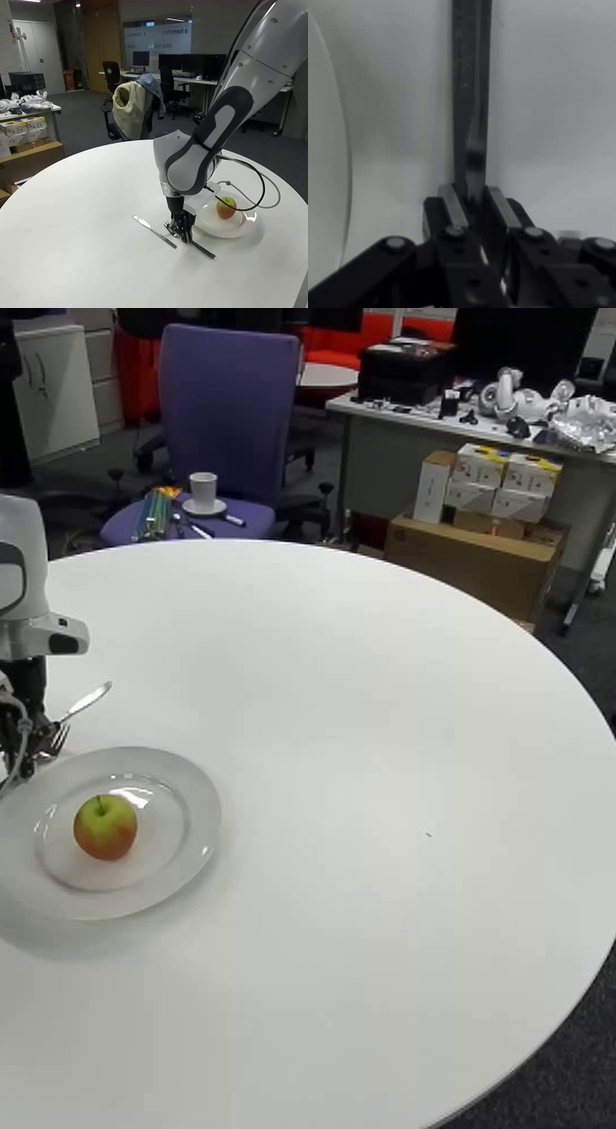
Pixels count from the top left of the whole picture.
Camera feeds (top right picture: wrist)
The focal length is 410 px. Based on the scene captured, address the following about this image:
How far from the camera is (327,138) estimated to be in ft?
0.47

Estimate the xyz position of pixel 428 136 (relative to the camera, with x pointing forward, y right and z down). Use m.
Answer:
(0.167, -0.014, -0.007)

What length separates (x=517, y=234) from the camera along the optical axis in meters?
0.13

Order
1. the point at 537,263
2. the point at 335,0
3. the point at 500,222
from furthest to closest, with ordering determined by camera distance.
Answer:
the point at 335,0 → the point at 500,222 → the point at 537,263

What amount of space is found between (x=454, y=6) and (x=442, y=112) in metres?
0.04

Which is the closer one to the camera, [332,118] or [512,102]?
[332,118]

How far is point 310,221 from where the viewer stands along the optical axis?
143 mm

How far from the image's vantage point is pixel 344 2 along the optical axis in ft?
0.52

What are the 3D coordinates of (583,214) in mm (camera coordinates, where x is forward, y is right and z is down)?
(178, 48, 25)

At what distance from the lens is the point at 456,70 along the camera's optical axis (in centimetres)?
16.2

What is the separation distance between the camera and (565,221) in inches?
6.98

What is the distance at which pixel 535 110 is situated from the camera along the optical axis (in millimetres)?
172

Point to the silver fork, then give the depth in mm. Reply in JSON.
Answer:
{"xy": [471, 68], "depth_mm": 161}

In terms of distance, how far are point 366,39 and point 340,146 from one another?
1.86 inches

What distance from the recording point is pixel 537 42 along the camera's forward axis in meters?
0.17

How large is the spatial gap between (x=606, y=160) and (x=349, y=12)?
4.65 inches

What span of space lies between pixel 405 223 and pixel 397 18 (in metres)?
0.08

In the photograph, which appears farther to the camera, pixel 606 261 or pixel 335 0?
pixel 335 0
